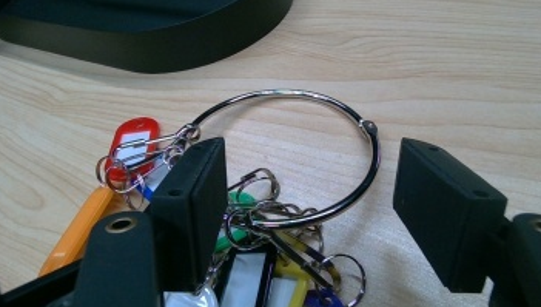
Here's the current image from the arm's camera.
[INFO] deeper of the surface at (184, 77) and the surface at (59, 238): The surface at (184, 77)
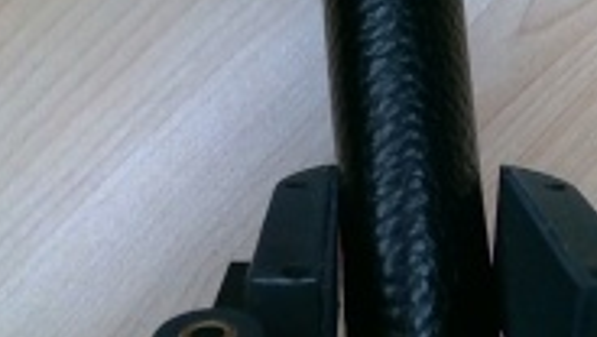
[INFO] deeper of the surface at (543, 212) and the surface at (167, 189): The surface at (167, 189)
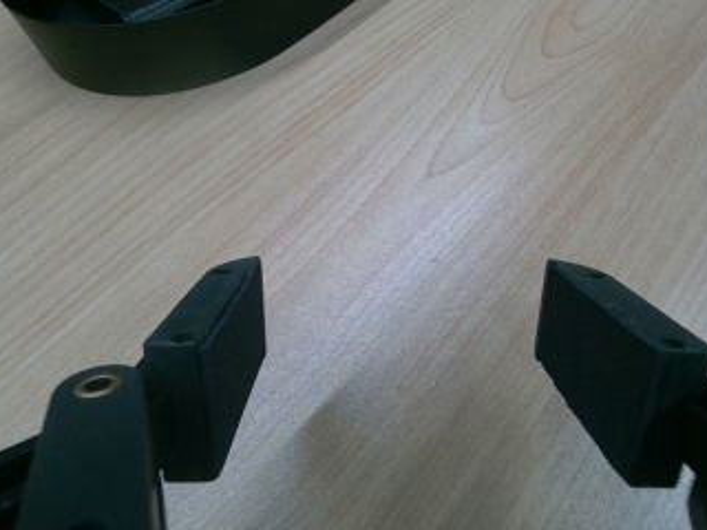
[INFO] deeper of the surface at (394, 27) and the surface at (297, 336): The surface at (394, 27)
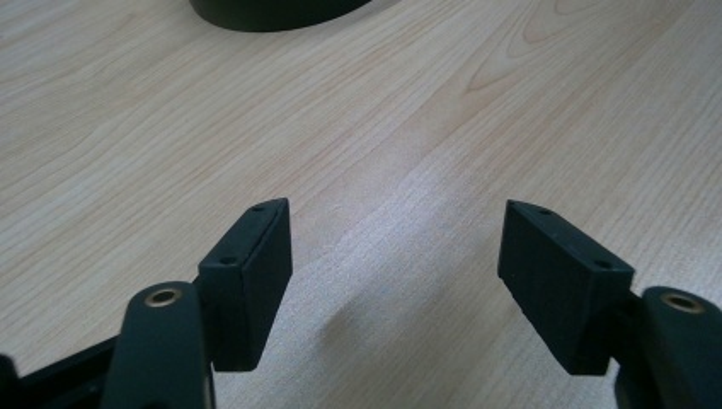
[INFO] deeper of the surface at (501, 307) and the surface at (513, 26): The surface at (513, 26)
